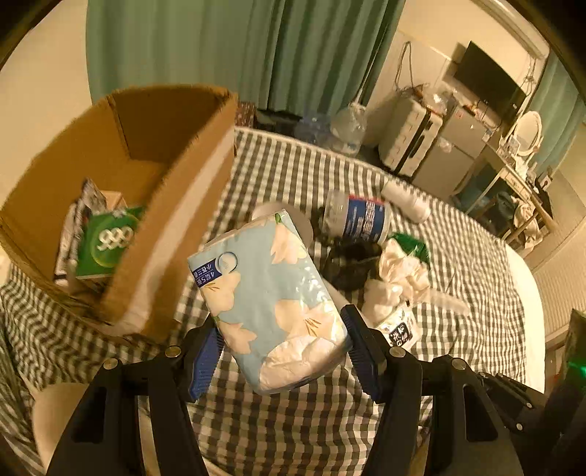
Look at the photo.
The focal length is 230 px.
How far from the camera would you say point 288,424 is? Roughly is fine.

Along the camera's viewing axis, point 288,424 is 7 in out.

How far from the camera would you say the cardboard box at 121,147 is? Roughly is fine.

Along the camera's viewing axis, the cardboard box at 121,147 is 11 in out.

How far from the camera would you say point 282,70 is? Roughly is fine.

Along the camera's viewing axis, point 282,70 is 57 in out.

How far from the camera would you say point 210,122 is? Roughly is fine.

Along the camera's viewing axis, point 210,122 is 7 in out.

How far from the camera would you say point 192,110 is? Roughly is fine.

Along the camera's viewing axis, point 192,110 is 9 in out.

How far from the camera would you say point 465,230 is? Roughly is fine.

Along the camera's viewing axis, point 465,230 is 15 in out.

